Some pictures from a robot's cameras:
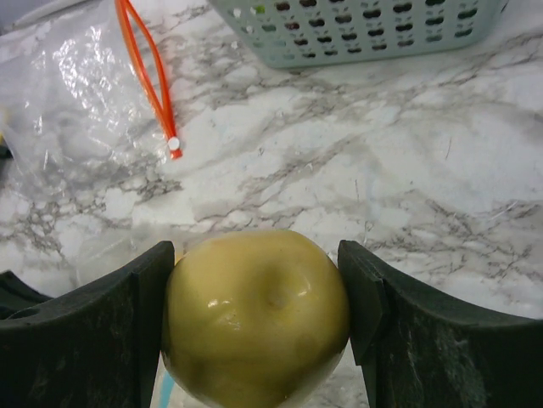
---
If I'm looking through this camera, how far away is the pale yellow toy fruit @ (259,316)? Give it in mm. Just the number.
103
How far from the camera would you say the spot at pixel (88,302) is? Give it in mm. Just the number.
80
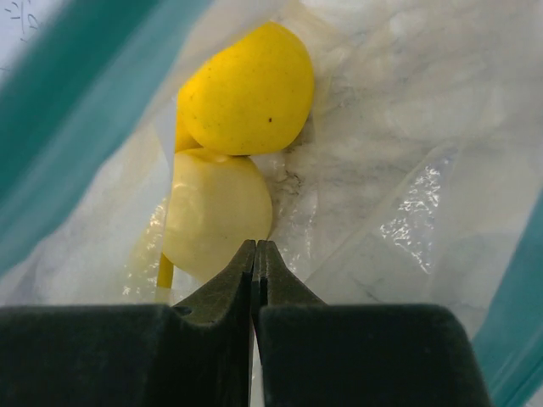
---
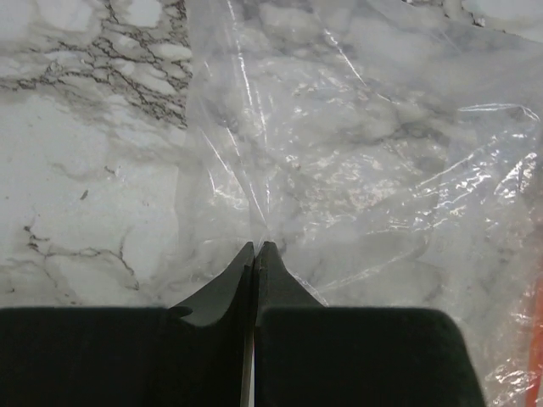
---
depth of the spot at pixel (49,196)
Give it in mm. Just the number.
187
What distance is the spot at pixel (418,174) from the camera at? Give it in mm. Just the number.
212
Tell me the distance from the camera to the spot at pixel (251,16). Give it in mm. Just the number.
208
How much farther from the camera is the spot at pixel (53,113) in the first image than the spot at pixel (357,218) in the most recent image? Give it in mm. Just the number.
321
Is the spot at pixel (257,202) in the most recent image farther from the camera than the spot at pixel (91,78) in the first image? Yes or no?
no
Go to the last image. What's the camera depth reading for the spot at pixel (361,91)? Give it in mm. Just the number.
212
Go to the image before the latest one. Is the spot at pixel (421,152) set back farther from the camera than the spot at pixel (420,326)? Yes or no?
yes
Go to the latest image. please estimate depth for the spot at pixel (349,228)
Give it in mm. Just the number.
204
